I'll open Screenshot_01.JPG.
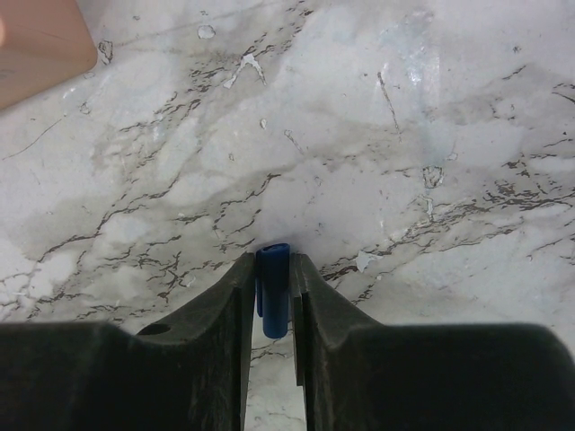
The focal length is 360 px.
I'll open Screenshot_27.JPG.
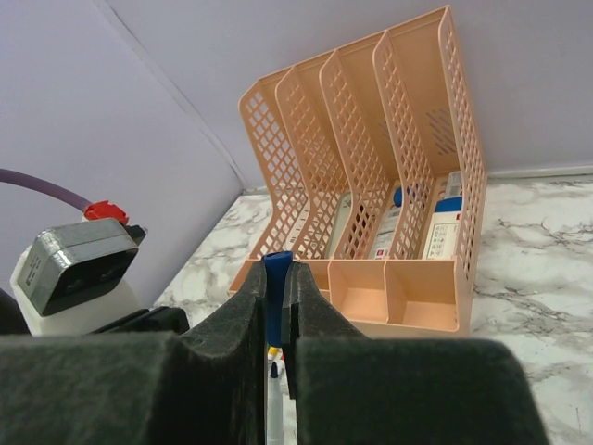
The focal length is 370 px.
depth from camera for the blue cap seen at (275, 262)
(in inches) Approx. 5.4 inches.
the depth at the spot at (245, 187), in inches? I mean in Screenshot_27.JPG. Approx. 40.0 inches.
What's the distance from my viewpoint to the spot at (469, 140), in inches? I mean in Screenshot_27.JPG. Approx. 19.4 inches.
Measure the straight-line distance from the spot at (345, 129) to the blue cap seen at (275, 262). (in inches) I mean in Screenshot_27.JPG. Approx. 17.5 inches.
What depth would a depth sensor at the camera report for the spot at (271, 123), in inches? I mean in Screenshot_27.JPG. Approx. 25.7 inches.
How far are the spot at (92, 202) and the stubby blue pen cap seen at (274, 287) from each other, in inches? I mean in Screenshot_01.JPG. Approx. 3.5 inches.
